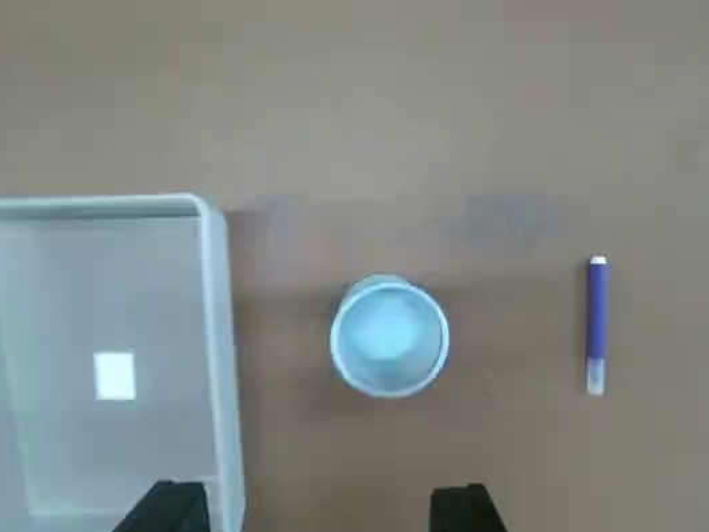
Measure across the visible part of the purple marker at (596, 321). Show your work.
True size ≈ 13.5 cm
Endpoints: (595, 395), (598, 255)
Size in the image = √((598 − 595)² + (395 − 255)²) = 140 px
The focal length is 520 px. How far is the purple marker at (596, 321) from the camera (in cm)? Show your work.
Depth = focal length × true size ÷ size in the image = 520 × 13.5 ÷ 140 = 50.1 cm
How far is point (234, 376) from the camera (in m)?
0.49
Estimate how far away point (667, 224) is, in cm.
48.3
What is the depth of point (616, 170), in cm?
47.2
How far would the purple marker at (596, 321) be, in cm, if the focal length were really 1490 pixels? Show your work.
Depth = focal length × true size ÷ size in the image = 1490 × 13.5 ÷ 140 = 143.7 cm
